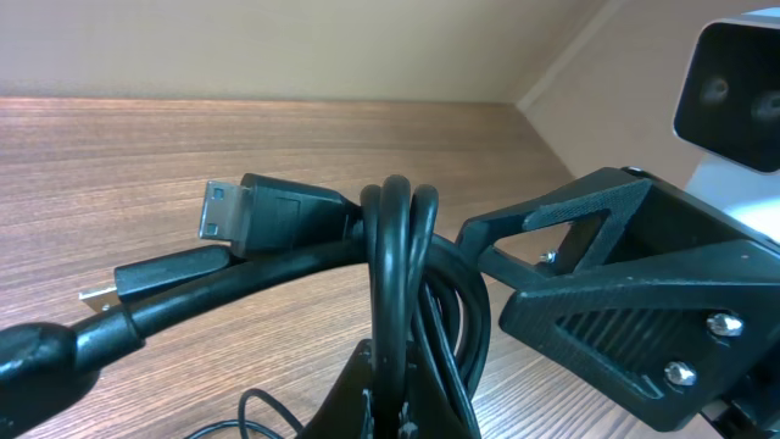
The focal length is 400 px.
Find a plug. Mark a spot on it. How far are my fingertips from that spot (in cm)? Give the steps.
Where the fingertips would meet: pixel (386, 360), depth ≈ 9.5 cm
Plug: pixel (274, 215), depth ≈ 9.9 cm
Ahead = object depth - fingertip depth = 9.9 - 9.5 = 0.4 cm
Right of the fingertips ≈ -2.8 cm
Down from the fingertips ≈ -3.5 cm
Straight-line distance = √(ahead² + right² + down²) = √(0.4² + (-2.8)² + (-3.5)²) = 4.5 cm
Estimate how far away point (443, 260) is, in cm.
11.1
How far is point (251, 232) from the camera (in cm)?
9.7
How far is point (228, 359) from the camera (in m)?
0.376
